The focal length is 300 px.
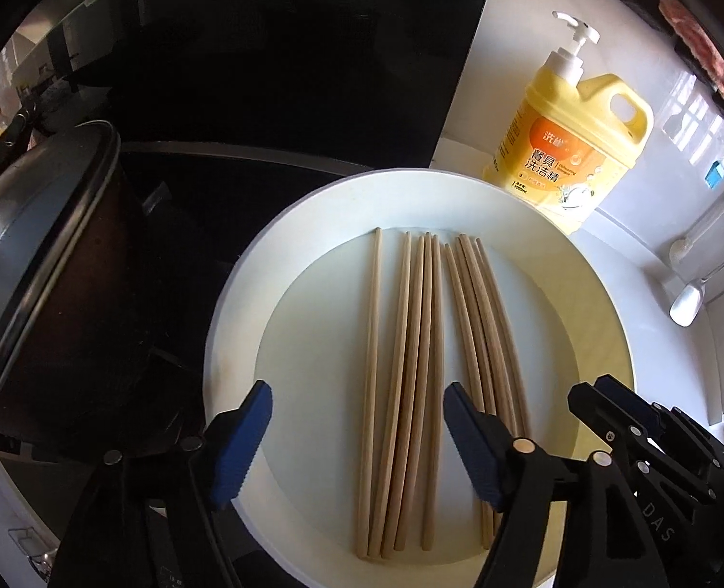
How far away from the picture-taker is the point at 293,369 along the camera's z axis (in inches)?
6.96

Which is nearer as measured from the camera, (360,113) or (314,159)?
(360,113)

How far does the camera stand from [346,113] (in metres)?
0.250

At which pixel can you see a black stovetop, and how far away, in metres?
[205,190], 0.280 metres

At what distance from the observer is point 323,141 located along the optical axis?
0.936 feet

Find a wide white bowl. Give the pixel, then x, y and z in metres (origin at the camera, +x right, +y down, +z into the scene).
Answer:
[234,325], at (-0.066, 0.016, 0.142)

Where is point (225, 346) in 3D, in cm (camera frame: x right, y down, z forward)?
(-6.7, 2.5, 13.2)

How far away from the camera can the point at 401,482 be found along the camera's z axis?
149mm

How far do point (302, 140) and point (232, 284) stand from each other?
223 millimetres

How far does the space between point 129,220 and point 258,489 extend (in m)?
0.148

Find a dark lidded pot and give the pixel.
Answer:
(46, 286)

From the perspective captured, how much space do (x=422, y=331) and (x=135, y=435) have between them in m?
0.200

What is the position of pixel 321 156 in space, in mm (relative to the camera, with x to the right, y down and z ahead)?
(-44, -155, 303)

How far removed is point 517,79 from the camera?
226 millimetres

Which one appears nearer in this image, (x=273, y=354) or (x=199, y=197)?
(x=273, y=354)

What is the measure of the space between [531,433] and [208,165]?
42.3cm

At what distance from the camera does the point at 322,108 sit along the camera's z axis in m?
0.250

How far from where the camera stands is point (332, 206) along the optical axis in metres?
0.191

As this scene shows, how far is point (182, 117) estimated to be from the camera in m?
0.274

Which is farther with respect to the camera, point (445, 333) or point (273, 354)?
point (445, 333)
